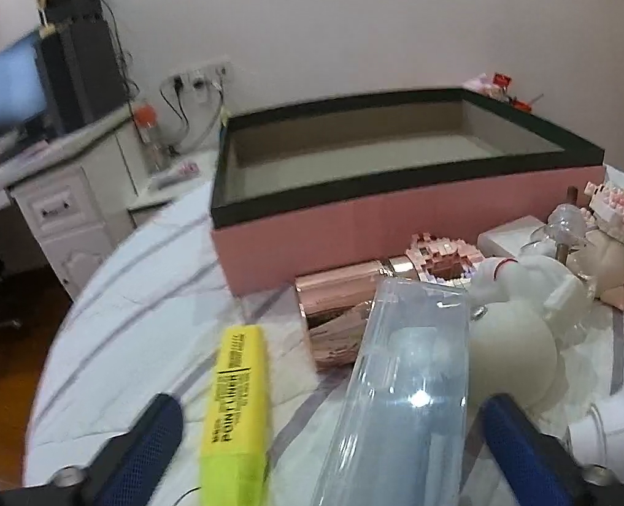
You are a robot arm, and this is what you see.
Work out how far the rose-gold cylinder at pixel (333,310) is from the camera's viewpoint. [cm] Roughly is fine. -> 15 centimetres.
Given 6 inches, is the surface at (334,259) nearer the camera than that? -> No.
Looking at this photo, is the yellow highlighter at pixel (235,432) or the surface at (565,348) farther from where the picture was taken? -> The surface at (565,348).
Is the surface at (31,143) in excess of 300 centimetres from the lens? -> No.
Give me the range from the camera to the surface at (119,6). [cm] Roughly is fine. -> 107 centimetres.
